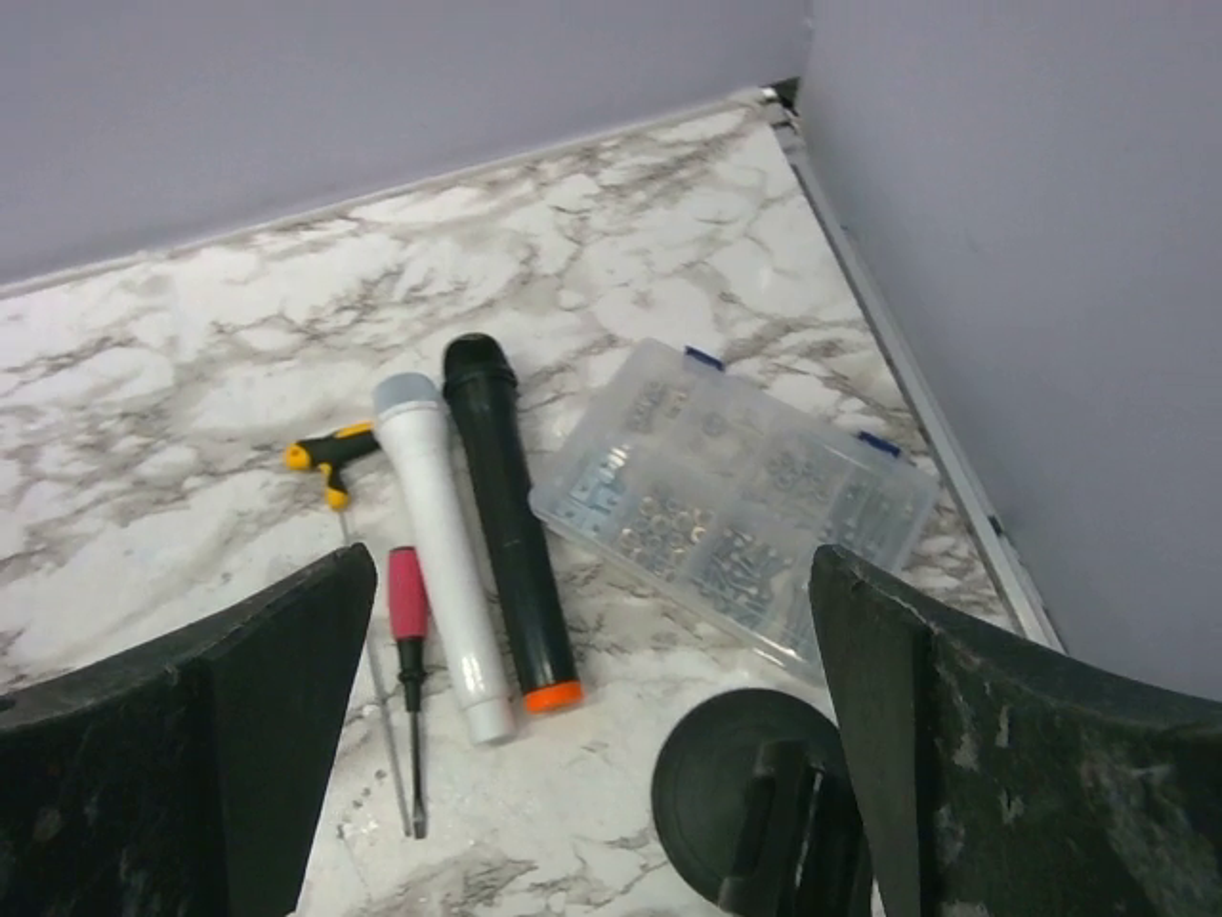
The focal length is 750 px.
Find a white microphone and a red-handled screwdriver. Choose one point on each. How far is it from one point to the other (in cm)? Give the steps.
White microphone: pixel (409, 409), depth ≈ 46.4 cm
Red-handled screwdriver: pixel (405, 581), depth ≈ 44.8 cm
Difference across the image ≈ 10.4 cm
Depth difference = 46.4 - 44.8 = 1.6 cm
Straight-line distance = sqrt(difference across the image^2 + depth difference^2) = sqrt(10.4^2 + 1.6^2) = 10.5 cm
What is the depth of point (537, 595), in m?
0.43
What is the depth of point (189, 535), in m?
0.49
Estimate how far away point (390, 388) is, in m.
0.47
